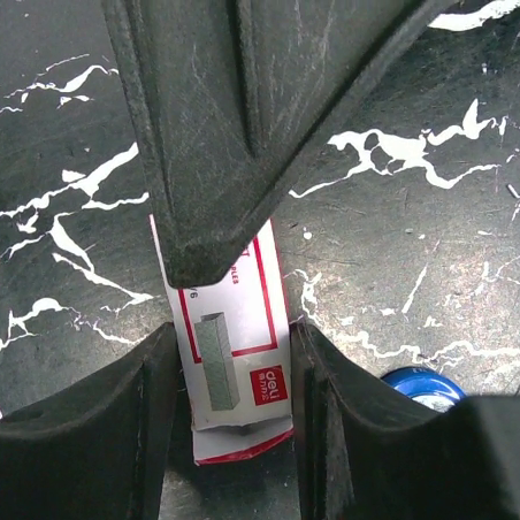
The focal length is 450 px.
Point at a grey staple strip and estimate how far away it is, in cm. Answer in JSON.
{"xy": [211, 330], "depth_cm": 13.8}
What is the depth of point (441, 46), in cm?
15.7
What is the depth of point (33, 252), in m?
0.154
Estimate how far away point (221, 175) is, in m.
0.095
